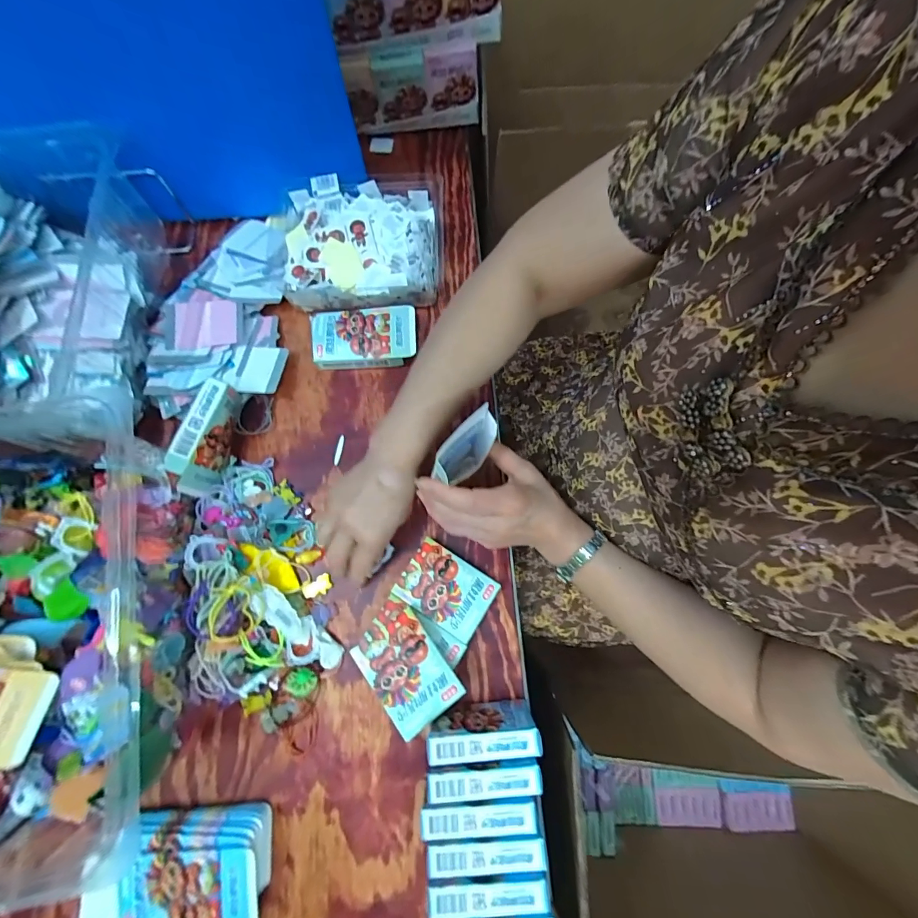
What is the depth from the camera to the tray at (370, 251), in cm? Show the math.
Edge pixels: (286, 242), (438, 242)
True size across the view ≈ 19.3 cm
Apparent size = 438 - 286 = 152 px
Focal length ≈ 410 px
Distance from the camera = focal length · true size / apparent size = 410 · 19.3 / 152 = 52.1 cm
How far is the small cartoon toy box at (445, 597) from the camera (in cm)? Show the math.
Edge pixels: (408, 564), (485, 616)
True size across the view ≈ 9.6 cm
Apparent size = √((485 - 408)² + (616 - 564)²) = 93 px
Distance from the camera = focal length · true size / apparent size = 410 · 9.6 / 93 = 42.3 cm
